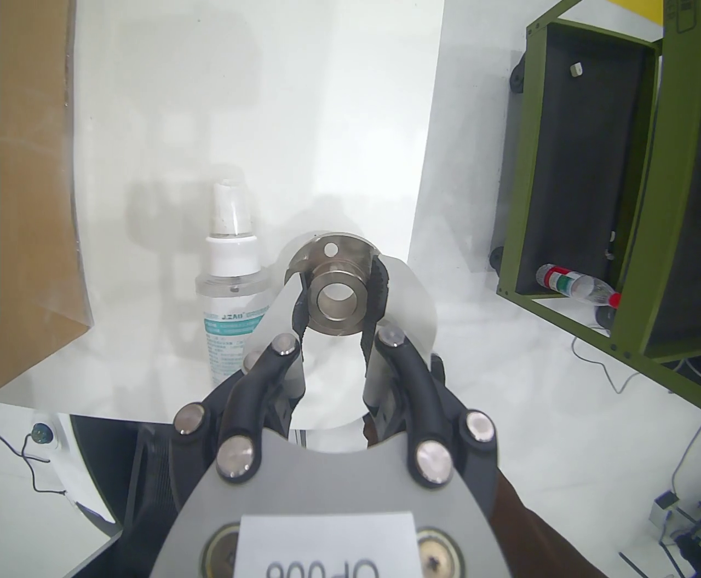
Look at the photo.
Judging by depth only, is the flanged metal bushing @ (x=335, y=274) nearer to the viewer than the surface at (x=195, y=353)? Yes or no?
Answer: Yes.
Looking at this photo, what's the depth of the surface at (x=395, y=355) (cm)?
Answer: 8.3 cm.
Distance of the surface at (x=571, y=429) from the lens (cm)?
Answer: 100.8 cm.
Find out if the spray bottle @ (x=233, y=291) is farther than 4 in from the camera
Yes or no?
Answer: Yes.
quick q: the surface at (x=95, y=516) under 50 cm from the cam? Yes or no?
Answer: No.
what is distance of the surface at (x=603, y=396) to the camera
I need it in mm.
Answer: 976 mm.
